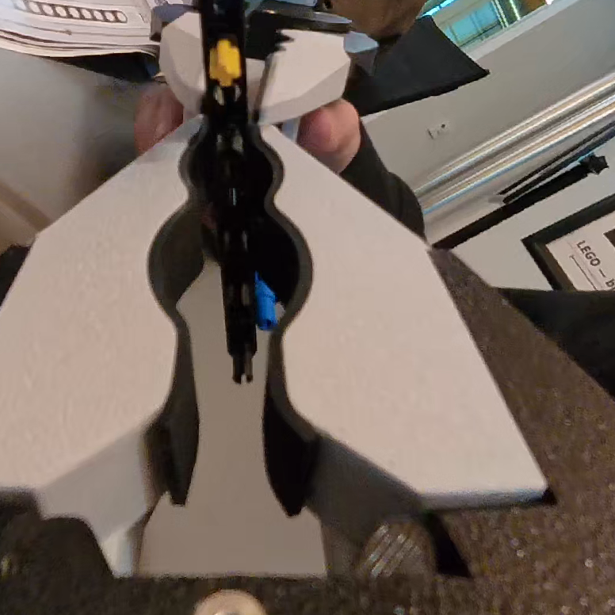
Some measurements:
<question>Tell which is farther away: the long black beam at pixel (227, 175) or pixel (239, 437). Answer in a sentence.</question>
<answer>Of the two, the long black beam at pixel (227, 175) and pixel (239, 437), the farther is pixel (239, 437).</answer>
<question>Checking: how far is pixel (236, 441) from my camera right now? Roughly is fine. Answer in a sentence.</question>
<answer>The depth of pixel (236, 441) is 10in.</answer>
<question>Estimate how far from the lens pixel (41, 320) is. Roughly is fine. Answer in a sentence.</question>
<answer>The depth at pixel (41, 320) is 3in.</answer>
